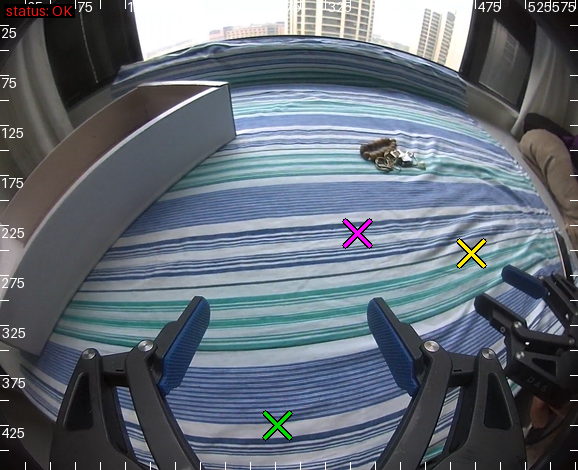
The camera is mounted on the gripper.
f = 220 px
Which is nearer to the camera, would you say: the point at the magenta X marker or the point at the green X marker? point at the green X marker
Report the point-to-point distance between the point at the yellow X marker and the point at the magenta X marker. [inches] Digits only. 6.6
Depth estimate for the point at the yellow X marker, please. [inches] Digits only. 8.5
